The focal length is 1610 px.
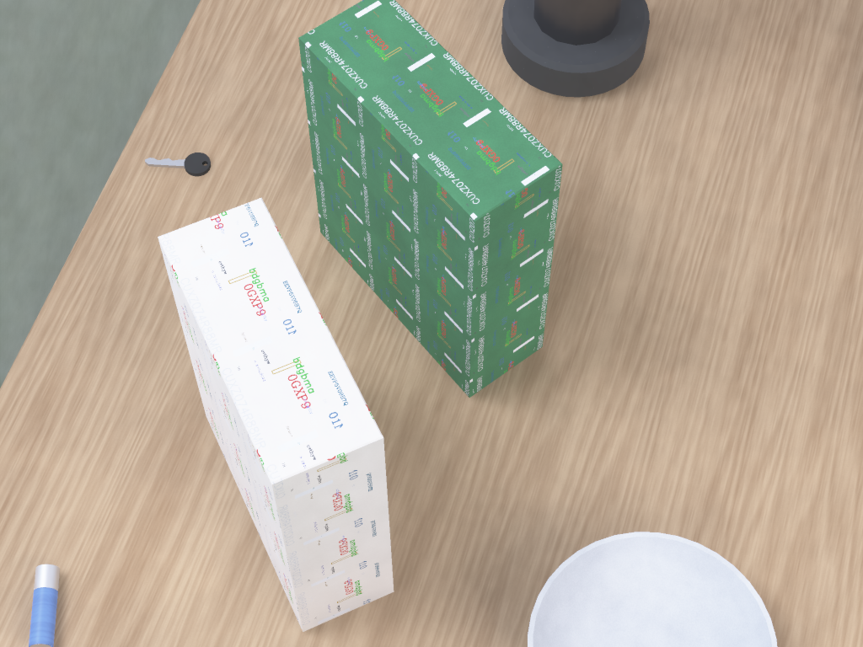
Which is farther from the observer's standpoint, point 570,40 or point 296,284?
point 570,40

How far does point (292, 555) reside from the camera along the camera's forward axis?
86.0cm

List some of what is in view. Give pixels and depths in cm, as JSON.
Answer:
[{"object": "battery", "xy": [44, 606], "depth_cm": 95.3}, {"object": "box", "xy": [284, 411], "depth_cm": 80.1}]

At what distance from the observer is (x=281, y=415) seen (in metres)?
0.799

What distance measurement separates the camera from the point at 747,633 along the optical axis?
3.066 feet

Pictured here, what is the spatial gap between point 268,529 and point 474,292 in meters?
0.179

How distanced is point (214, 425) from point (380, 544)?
15.3 cm

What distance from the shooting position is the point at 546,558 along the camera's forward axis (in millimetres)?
983

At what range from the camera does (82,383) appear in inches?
41.19

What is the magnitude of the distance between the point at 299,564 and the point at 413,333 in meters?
0.231

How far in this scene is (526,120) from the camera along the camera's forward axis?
3.789ft

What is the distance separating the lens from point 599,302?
3.530ft

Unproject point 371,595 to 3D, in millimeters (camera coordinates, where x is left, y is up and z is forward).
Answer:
(36, -162, 959)

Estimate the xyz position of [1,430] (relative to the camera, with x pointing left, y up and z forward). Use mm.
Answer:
(275, -69, 1029)

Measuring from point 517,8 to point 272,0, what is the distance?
0.621 feet

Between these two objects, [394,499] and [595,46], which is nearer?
[394,499]

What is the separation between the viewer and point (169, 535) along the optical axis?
99.2cm

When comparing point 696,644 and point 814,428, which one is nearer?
point 696,644
